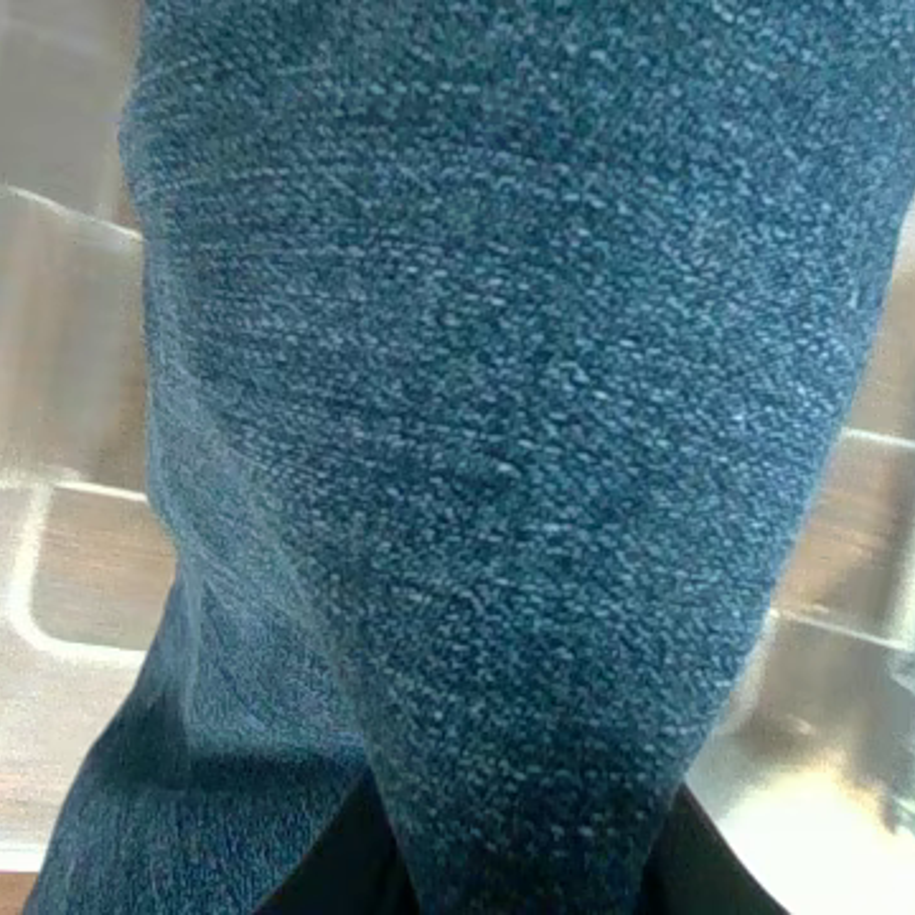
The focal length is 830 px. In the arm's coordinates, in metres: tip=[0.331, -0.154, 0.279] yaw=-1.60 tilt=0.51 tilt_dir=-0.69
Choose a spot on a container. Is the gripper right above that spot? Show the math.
Container: pixel (3, 547)
Going straight down, the gripper lands at: (315, 495)
Gap right in the picture ≈ -0.122 m
Gap up in the picture ≈ -0.017 m
Picture right, in the arm's axes = (cos(yaw), sin(yaw)) = (cos(-1.60), sin(-1.60)) = (-0.029, -1.000)
Picture up, in the arm's axes = (-sin(yaw), cos(yaw)) = (1.000, -0.029)
Move = gap right × picture right + gap up × picture up = -0.122 × (-0.029, -1.000) + (-0.017) × (1.000, -0.029) = (-0.013, 0.122) m
Goal = tip + move = (0.331, -0.154) + (-0.013, 0.122) = (0.318, -0.032) m
Distance to move = √((-0.013)² + 0.122²) = 0.123 m
Lined up (within 0.02 m)? 0.123 ≥ 0.02, so no
